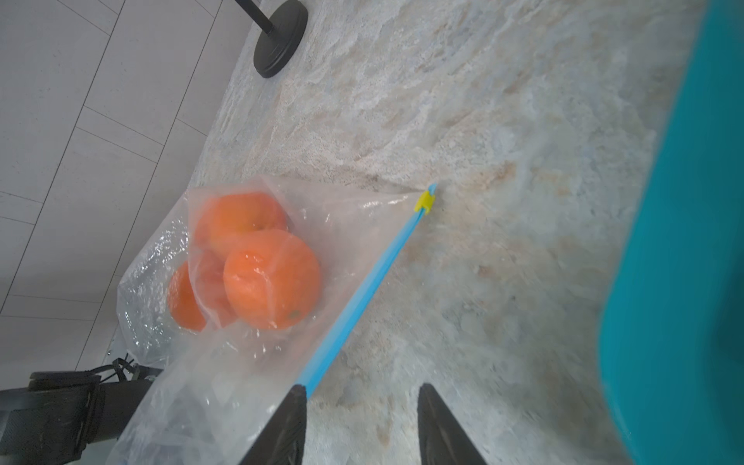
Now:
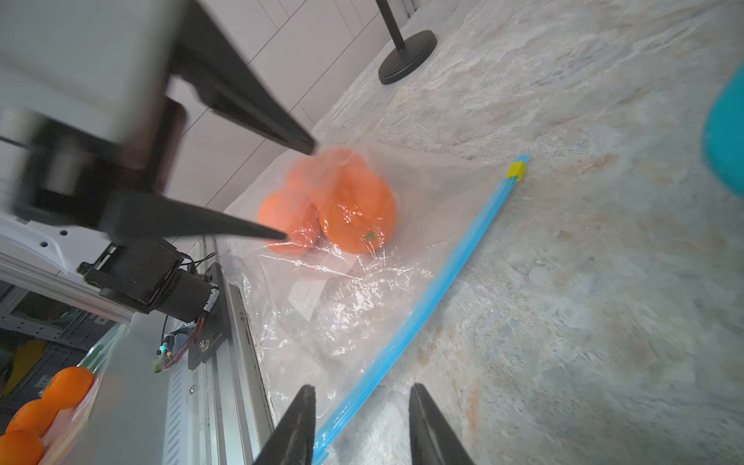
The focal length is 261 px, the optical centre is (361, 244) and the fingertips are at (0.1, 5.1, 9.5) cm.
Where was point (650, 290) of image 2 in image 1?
[571, 331]
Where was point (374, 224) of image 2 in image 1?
[296, 298]
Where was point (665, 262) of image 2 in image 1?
[579, 295]
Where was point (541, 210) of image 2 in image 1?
[456, 241]
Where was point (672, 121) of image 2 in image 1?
[558, 114]
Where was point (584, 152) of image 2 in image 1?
[484, 161]
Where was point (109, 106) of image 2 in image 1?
out of view
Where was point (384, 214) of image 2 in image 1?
[305, 281]
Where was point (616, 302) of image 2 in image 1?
[544, 348]
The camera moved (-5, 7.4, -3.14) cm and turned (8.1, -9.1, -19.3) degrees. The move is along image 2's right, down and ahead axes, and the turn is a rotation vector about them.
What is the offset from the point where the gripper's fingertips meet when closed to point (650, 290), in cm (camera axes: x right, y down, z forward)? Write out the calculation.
Match in image 1: (571, 331)
Lens distortion: small
Without the rotation = (571, 331) rotated by (-8.1, 9.1, 19.3) degrees = (612, 483)
Parallax in y = 483 - 290 = 193 px
Pixels from centre = 483 - 244 = 239 px
Depth = (focal length * move down - pixels from centre * move ahead) / parallax = (261 * 7.4 - 239 * (-3.14)) / 193 = (1931.4 - (-750.46)) / 193 = 2681.86 / 193 = 13.9 cm
Right of the camera: about 15.4 cm
Down from the camera: about 2.2 cm
From the fingertips = (right, down, depth) - fingertips = (15.4, 2.2, 13.9) - (0.1, 5.1, 9.5) = (15.3, -2.9, 4.4) cm
Between the fingers? no
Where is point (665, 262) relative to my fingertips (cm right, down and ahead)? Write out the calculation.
Match in image 1: (579, 295)
Lens distortion: small
Without the rotation = (579, 295) rotated by (-8.1, 9.1, 19.3) degrees = (634, 442)
Parallax in y = 442 - 262 = 180 px
Pixels from centre = 442 - 244 = 198 px
Depth = (focal length * move down - pixels from centre * move ahead) / parallax = (261 * 7.4 - 198 * (-3.14)) / 180 = (1931.4 - (-621.72)) / 180 = 2553.12 / 180 = 14.2 cm
Right of the camera: about 16.6 cm
Down from the camera: about 0.8 cm
From the fingertips = (right, down, depth) - fingertips = (16.6, 0.8, 14.2) - (0.1, 5.1, 9.5) = (16.5, -4.3, 4.7) cm
Between the fingers? no
